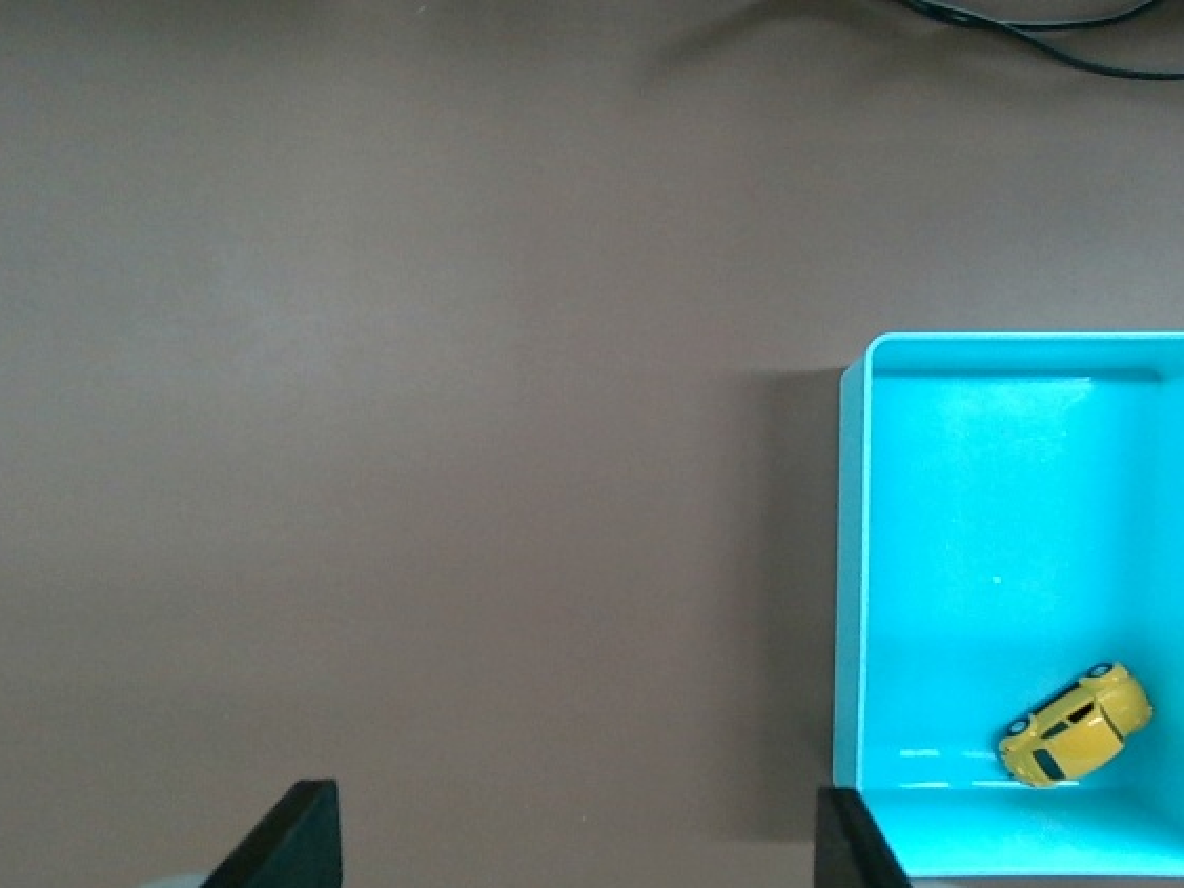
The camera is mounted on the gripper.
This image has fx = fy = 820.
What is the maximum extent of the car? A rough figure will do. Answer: Judging from the image, the car is about 0.10 meters long.
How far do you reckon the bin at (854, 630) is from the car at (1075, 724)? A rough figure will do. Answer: The bin and the car sit about 0.18 meters from each other.
